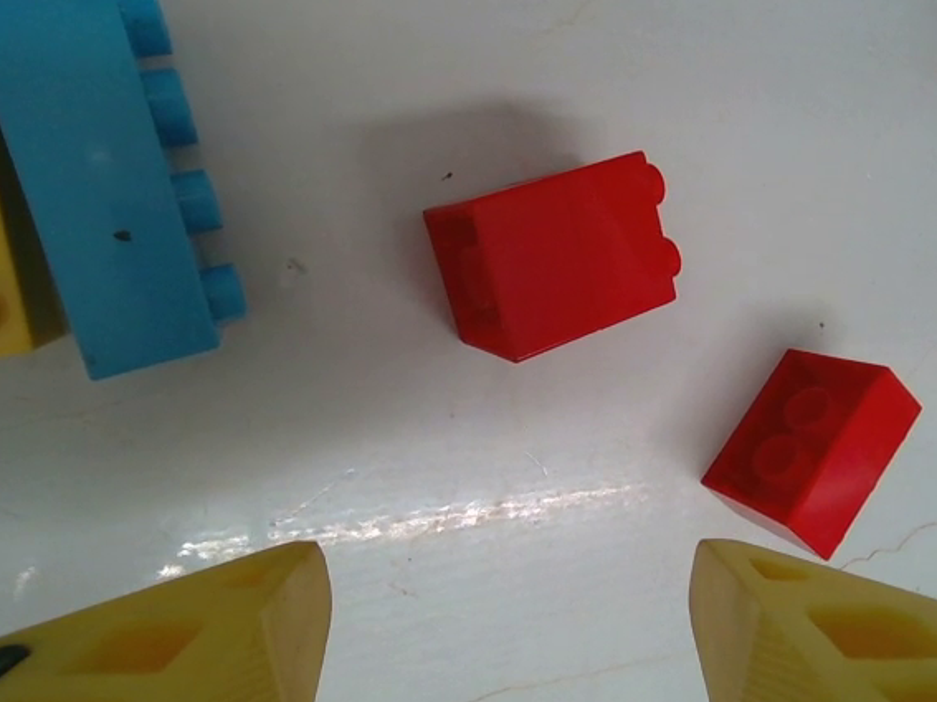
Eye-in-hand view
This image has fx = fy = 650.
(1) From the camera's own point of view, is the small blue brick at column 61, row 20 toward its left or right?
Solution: left
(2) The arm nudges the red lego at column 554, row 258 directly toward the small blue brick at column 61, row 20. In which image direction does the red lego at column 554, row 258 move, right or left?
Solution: left
